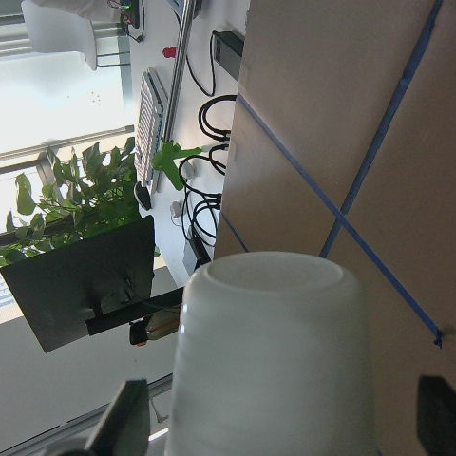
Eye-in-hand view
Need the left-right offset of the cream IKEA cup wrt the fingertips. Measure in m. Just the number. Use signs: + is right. -0.004
